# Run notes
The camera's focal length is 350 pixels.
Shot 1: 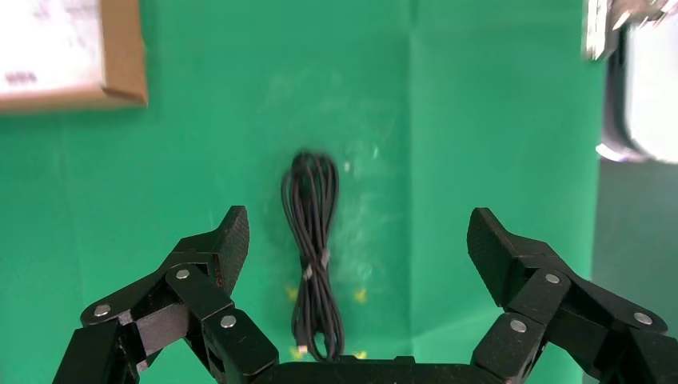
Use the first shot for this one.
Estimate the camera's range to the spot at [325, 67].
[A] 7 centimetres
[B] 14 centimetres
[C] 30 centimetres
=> C
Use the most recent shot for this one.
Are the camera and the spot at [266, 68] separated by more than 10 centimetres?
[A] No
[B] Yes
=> B
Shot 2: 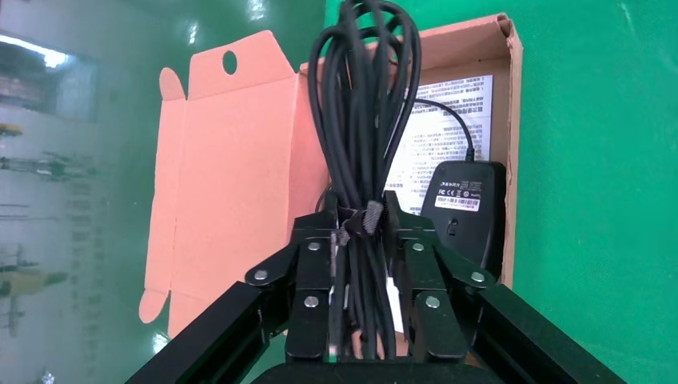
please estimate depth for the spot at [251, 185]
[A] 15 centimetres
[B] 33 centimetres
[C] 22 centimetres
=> B
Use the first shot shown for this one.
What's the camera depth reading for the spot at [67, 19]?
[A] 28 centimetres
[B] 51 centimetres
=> A
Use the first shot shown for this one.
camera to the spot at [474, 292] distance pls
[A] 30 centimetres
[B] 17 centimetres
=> A
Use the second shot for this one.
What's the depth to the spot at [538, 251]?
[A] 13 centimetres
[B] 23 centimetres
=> B
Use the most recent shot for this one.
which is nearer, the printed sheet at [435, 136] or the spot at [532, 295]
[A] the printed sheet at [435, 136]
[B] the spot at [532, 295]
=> B
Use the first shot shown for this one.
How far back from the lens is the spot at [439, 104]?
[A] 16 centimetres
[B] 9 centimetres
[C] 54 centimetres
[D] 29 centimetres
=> D
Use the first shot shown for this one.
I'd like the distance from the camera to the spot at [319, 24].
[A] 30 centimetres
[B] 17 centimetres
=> A
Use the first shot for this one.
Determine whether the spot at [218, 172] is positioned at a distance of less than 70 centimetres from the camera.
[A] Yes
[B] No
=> A
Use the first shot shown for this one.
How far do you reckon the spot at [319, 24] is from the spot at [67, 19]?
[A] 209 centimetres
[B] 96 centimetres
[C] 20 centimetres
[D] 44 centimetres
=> C
